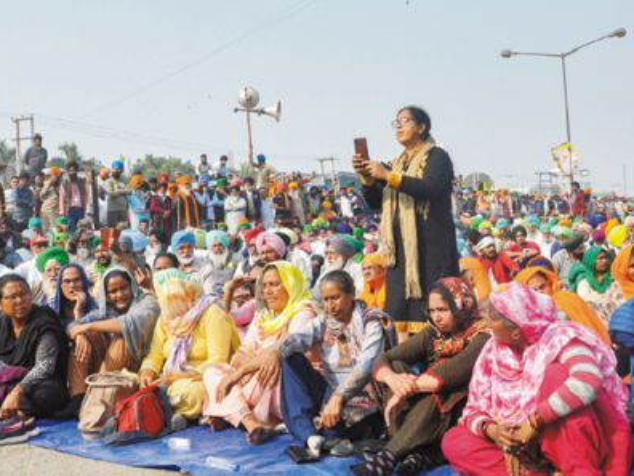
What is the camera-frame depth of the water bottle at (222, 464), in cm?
389.1
